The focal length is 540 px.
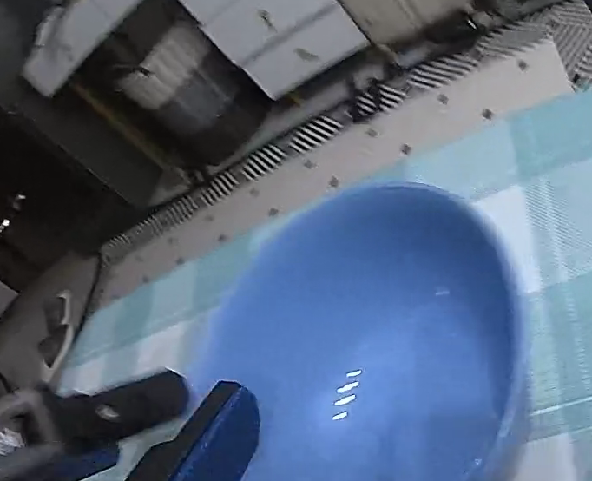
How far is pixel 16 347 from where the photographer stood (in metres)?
2.418

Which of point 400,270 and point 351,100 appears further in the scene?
point 351,100

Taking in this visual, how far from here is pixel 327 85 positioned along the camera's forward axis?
1552mm

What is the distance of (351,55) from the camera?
1.517 m

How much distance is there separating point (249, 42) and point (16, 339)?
198.8cm

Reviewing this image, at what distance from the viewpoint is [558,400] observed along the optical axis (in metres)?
0.212

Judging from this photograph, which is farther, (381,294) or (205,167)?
(205,167)

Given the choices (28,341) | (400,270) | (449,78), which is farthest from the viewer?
(28,341)

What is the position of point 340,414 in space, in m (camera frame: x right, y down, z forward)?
(0.020, 0.088, 0.260)

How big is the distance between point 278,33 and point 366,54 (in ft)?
0.836

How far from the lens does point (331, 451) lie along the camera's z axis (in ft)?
0.822

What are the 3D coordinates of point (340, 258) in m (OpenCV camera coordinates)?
(0.022, 0.009, 0.265)

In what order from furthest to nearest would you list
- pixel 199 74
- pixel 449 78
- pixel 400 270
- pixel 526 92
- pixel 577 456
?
pixel 199 74 → pixel 449 78 → pixel 526 92 → pixel 400 270 → pixel 577 456

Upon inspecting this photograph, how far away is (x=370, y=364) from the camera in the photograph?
0.874 feet

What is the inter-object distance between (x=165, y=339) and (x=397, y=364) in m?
0.284

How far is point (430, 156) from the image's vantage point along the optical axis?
36.4 cm

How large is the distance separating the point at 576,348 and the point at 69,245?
7.784 feet

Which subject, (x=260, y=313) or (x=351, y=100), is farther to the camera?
(x=351, y=100)

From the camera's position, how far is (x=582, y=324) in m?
0.223

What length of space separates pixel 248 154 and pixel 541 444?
4.933ft

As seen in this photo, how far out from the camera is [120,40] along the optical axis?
5.237 feet

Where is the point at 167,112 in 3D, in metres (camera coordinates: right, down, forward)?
(-0.413, -0.383, 1.590)

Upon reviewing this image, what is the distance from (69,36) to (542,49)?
1.307 metres
